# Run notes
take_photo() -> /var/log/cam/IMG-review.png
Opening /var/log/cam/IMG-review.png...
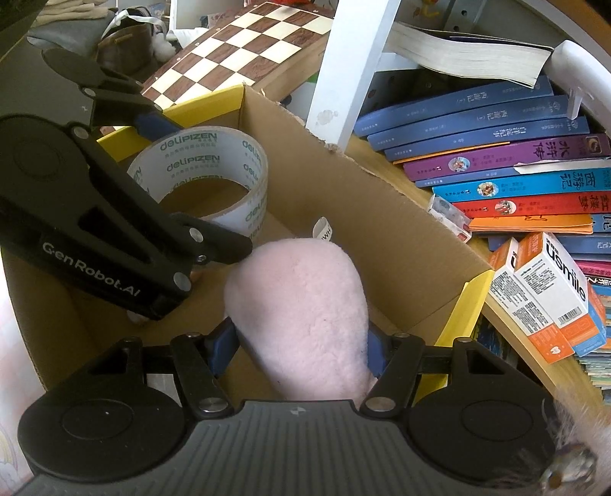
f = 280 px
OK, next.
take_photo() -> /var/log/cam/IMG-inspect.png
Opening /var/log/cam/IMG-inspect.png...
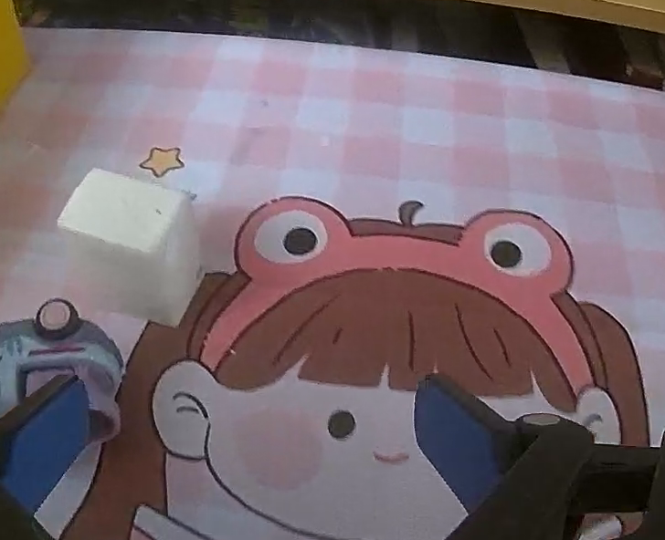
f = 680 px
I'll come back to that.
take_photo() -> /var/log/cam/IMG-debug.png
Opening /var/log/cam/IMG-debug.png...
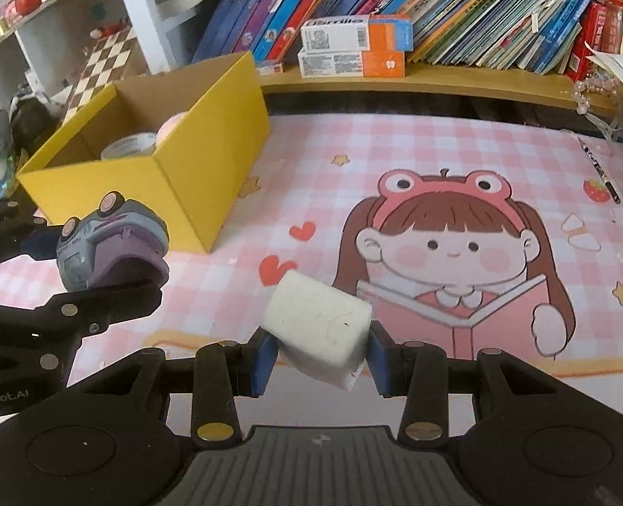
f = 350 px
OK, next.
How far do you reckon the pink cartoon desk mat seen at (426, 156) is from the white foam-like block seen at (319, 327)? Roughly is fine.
31 centimetres

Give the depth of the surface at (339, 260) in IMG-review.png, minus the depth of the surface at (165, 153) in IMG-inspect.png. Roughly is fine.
-18 centimetres

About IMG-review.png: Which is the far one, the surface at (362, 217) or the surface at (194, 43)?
The surface at (194, 43)

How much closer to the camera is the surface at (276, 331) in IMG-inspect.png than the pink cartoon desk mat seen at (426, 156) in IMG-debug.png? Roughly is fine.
12 centimetres

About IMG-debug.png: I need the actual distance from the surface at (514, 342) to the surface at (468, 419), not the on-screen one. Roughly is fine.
7 centimetres

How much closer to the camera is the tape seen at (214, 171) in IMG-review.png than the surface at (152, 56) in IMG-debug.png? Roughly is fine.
24 centimetres

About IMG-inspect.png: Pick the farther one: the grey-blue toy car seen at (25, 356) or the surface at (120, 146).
The surface at (120, 146)

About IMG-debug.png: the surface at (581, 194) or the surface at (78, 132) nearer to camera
The surface at (581, 194)

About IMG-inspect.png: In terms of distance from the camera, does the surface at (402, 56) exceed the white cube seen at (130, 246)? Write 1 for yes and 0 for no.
1

